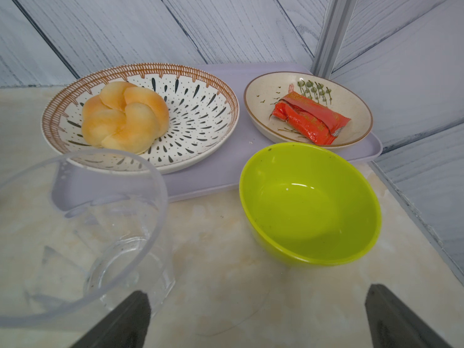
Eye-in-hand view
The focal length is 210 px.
* **left-right and up-down from the gripper's centerline to the patterned plate at <208, 79>:** 2.3 in to the left / 2.7 in up
* **finger alignment to the small dish at <262, 105>:** 0.7 in to the right / 1.4 in up
* **the red packet at <310, 117> left-right relation to gripper:** Right
* **sideways alignment to the lavender tray at <198, 175>:** 2.1 in to the left
* **fingertips to the lavender tray at <198, 175> along approach axis:** 5.2 in
* **the bread roll at <125, 116> lateral side relative to the gripper:** Left
* **measured fingertip distance to the lime green bowl at <309, 204>:** 5.2 in
